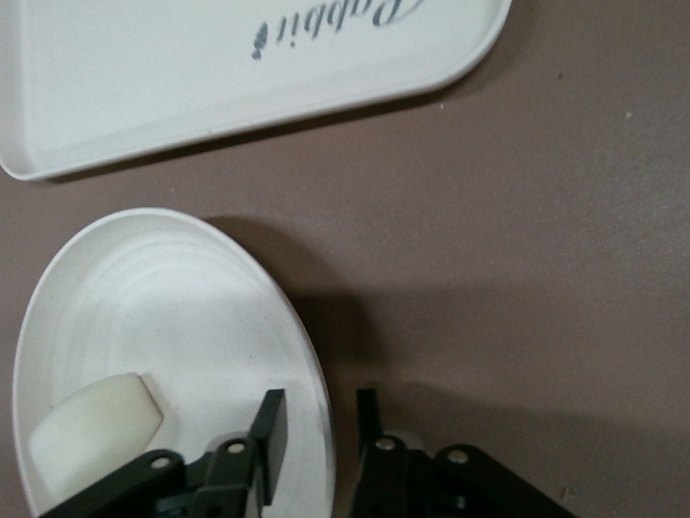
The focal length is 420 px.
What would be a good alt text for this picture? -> Black gripper fingers beside a white plate holding a pale, rounded item, with a white lettered tray nearby on a brown surface.
Quick sanity check: is the bun at (93, 426) closer than 70 millimeters to the end effector tips? -> no
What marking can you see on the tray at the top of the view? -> The tray has upside-down, dark blue-grey cursive-style lettering with a small carrot-like mark at one end.
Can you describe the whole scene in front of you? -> A white round plate with a pale, smooth, rounded food-like item on it sits on a brown surface, with part of a white tray above it. Two black gripper fingers reach in from the bottom edge, and dark shadows fall to the right of the plate.
